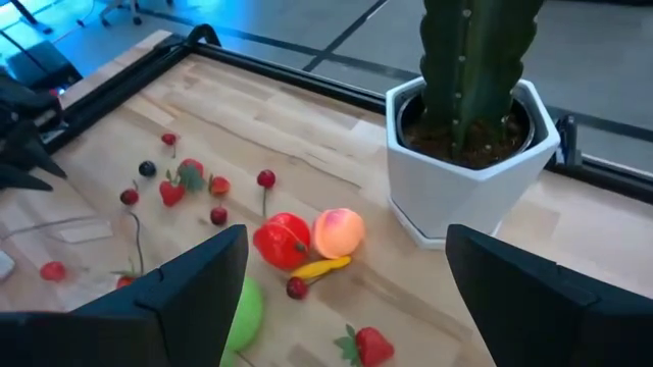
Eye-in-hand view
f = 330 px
> the white pot at (469,153) or the point at (137,109) nearer to camera
Options: the point at (137,109) | the white pot at (469,153)
the white pot at (469,153)
> Estimate the camera's range to the point at (133,199).
Options: 47.5 cm | 92.2 cm
47.5 cm
> Compute the depth of the point at (368,64) in camera coordinates.
Options: 207.4 cm | 143.8 cm
207.4 cm
> Let me check the distance from the white pot at (469,153) to the point at (488,134).
Options: 4.7 cm | 2.2 cm | 10.3 cm
2.2 cm
> I'm trying to figure out if the point at (572,109) or the point at (322,80) is closer to the camera. Which?
Options: the point at (322,80) | the point at (572,109)
the point at (322,80)
> If you stretched a string from the point at (322,80) straight to the point at (223,112), how long would it be?
Options: 34.2 cm | 17.9 cm | 65.3 cm | 9.4 cm
17.9 cm
> Tell me how far it is between the point at (137,109) and the point at (572,109).
Options: 188.0 cm | 398.0 cm
188.0 cm
